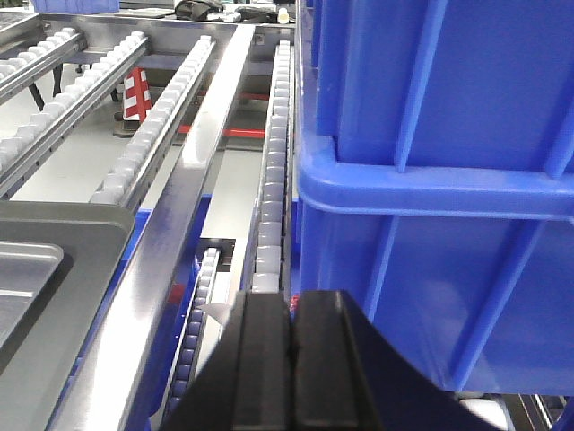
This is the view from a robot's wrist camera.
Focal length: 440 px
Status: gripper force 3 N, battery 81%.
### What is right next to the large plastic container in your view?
A row of conveyor rollers.

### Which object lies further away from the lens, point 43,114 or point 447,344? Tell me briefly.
I'd go with point 43,114.

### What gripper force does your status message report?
The reported gripper force is 3 N.

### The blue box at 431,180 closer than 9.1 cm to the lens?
No

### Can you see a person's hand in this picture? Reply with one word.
No

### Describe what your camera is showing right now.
A big blue plastic container stands beside metal rails with rows of rollers, with part of a grey tray-like item at the left and a dark gripper at the bottom.

